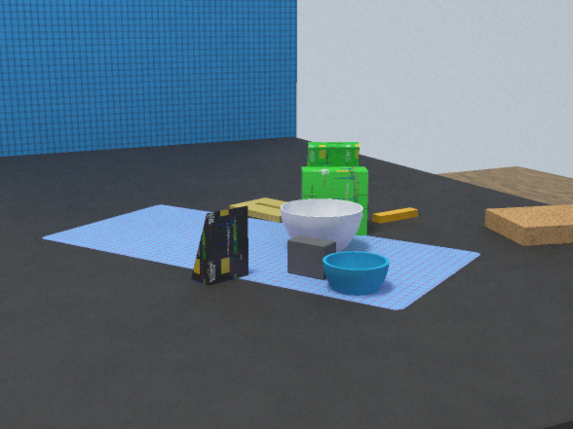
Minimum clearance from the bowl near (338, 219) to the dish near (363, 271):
7.9 cm
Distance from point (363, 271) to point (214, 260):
18.9 cm
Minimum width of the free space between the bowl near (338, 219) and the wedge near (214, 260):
9.8 cm
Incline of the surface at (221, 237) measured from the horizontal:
90°
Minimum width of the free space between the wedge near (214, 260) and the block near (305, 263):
5.2 cm
